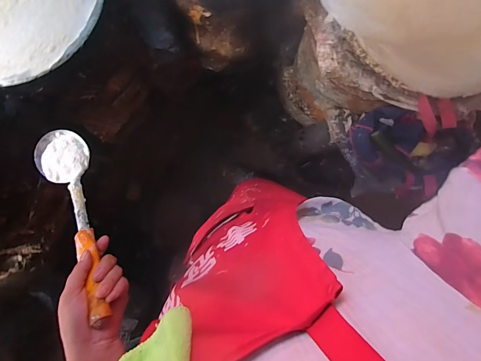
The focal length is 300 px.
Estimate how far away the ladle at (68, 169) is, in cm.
47.7
